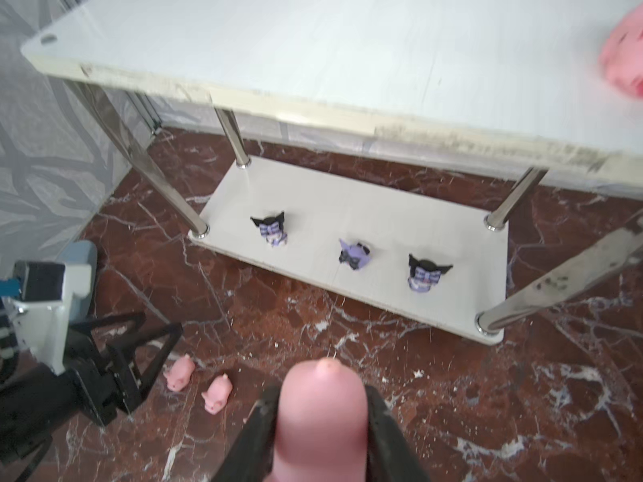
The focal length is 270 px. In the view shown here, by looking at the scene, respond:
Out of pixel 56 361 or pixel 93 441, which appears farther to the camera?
pixel 93 441

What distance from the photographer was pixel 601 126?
0.454 ft

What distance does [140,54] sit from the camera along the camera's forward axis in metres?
0.202

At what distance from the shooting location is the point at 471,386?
391 mm

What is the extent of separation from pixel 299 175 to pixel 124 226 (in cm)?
39.1

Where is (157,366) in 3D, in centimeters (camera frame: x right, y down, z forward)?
(-17.4, 12.4, 28.5)

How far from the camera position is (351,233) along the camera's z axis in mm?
449

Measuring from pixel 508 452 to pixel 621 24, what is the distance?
16.69 inches

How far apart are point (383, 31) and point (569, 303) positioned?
0.484 m

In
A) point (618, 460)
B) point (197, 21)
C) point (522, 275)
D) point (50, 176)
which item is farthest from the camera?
point (50, 176)

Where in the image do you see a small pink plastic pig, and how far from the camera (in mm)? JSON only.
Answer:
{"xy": [318, 434], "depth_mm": 76}

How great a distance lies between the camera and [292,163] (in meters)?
0.624

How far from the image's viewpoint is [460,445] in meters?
0.360

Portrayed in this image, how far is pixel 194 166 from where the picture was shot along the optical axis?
643 mm

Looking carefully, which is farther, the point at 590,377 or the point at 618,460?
the point at 590,377

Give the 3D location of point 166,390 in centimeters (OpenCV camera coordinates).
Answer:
(-23.8, 21.5, 41.3)

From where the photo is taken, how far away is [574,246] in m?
0.484

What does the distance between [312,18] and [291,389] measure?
242mm
